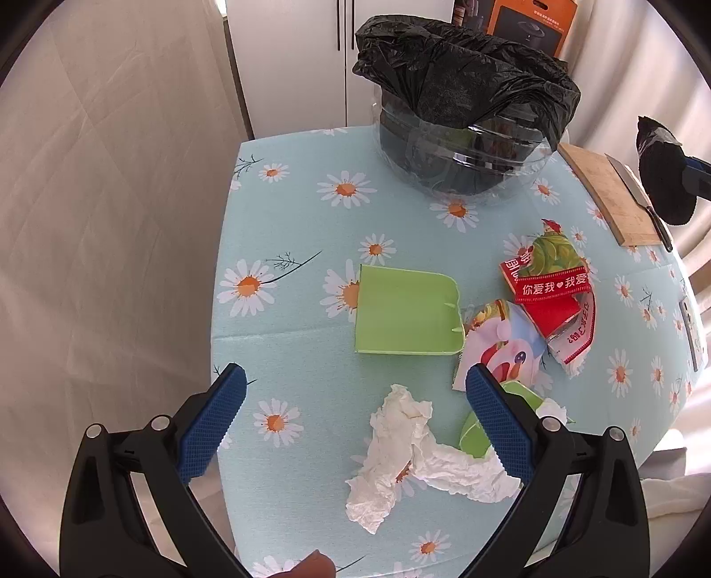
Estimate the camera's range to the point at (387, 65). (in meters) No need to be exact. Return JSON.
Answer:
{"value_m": 0.16}
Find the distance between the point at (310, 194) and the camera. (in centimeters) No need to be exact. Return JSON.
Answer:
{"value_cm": 30}
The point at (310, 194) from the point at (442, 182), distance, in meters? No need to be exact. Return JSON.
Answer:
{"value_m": 0.15}
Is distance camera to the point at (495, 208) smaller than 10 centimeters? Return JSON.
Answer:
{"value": false}
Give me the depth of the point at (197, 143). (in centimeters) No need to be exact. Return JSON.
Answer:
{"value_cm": 58}
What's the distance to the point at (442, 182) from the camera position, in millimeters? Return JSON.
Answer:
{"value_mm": 259}
